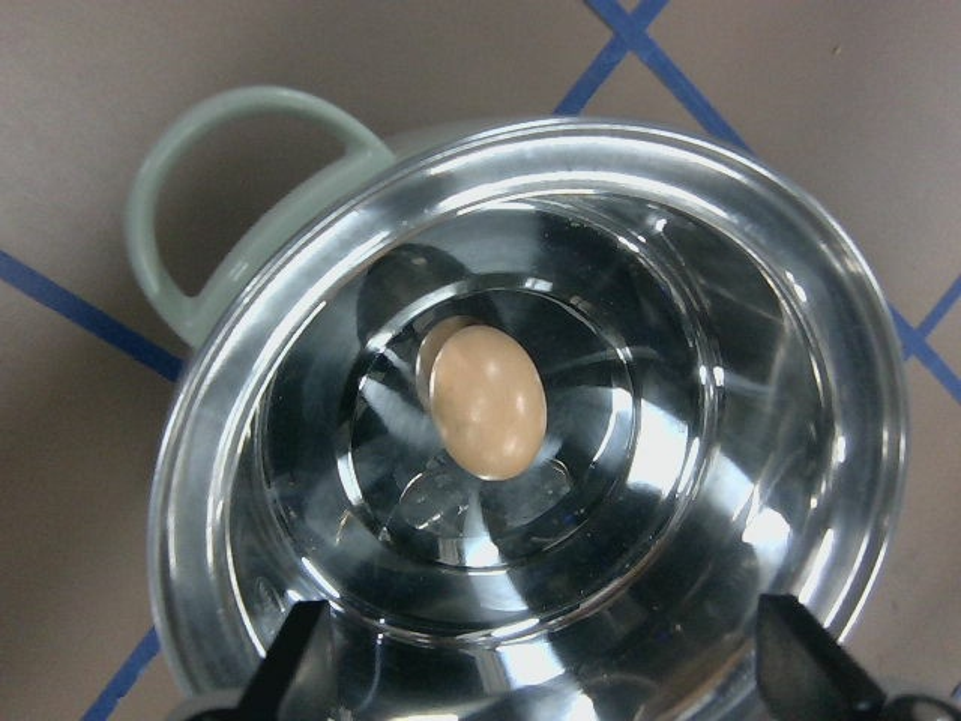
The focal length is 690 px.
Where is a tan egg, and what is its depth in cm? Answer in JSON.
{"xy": [488, 404], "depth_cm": 24.1}
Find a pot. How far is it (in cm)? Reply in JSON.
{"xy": [698, 319], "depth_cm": 28.2}
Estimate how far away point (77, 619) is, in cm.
30.9
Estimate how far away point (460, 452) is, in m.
0.249
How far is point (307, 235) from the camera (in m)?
0.168
